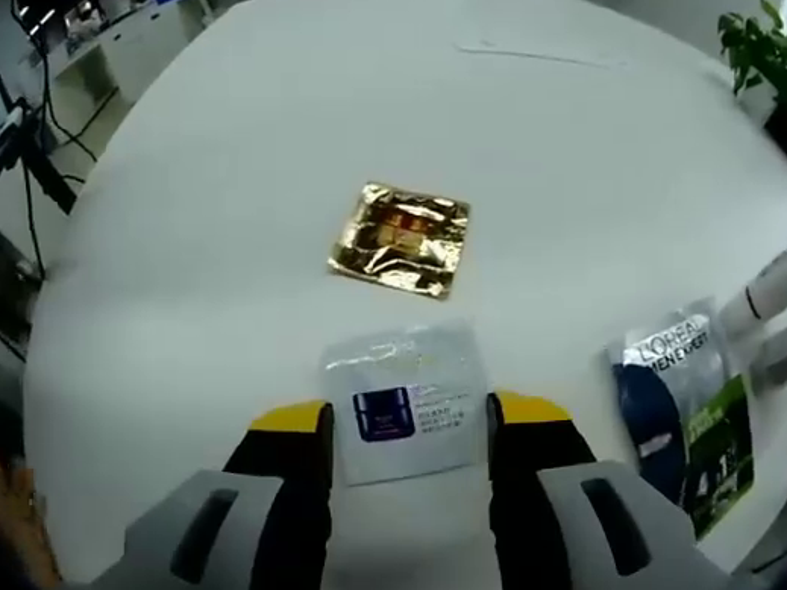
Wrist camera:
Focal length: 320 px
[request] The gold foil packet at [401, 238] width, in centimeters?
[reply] 6.5 cm
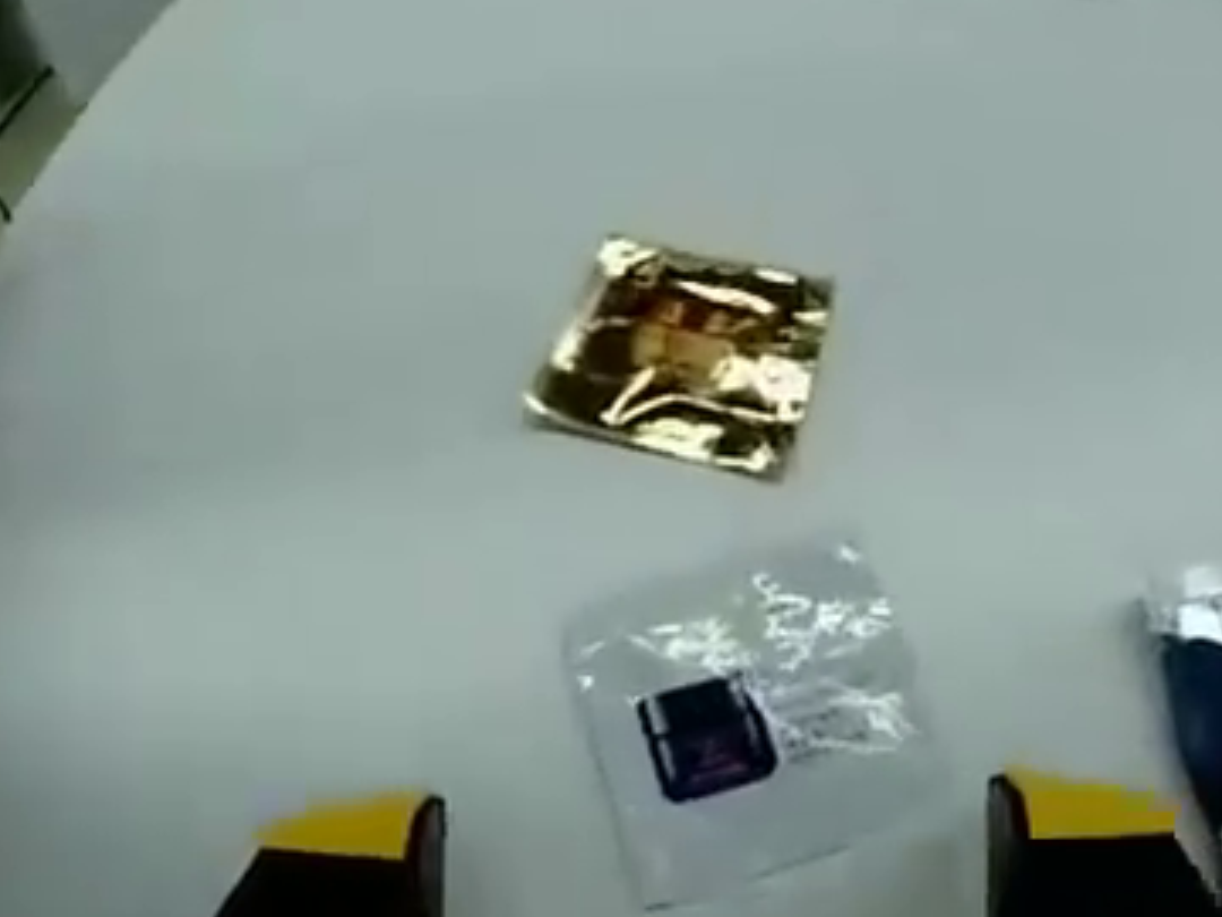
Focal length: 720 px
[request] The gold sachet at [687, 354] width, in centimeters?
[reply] 6.4 cm
